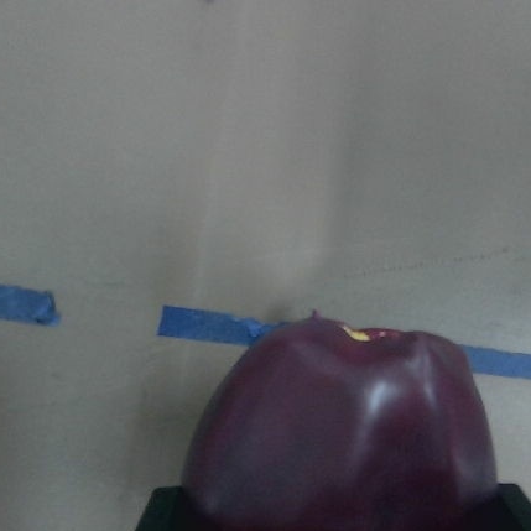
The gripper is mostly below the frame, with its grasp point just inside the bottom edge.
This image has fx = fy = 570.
[INFO] offset from gripper axis to the maroon apple: 0.00 meters to the right, 0.02 meters up.
